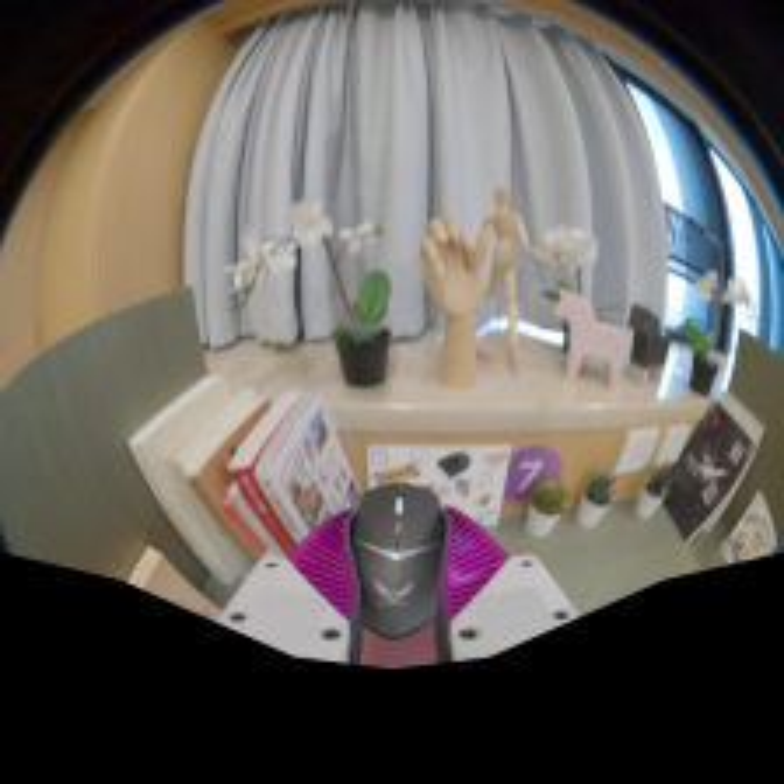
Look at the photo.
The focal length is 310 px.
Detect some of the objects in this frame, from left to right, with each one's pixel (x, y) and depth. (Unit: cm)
1. white book: [166, 432]; 28.2 cm
2. white orchid plant: [309, 222]; 31.8 cm
3. small potted plant: [362, 341]; 42.7 cm
4. wooden hand model: [449, 260]; 38.5 cm
5. wooden mannequin figure: [509, 225]; 44.1 cm
6. purple round sign: [526, 470]; 44.3 cm
7. small potted plant: [547, 498]; 40.7 cm
8. white orchid plant: [568, 246]; 43.2 cm
9. pink horse figurine: [589, 337]; 43.0 cm
10. small potted plant: [596, 498]; 40.7 cm

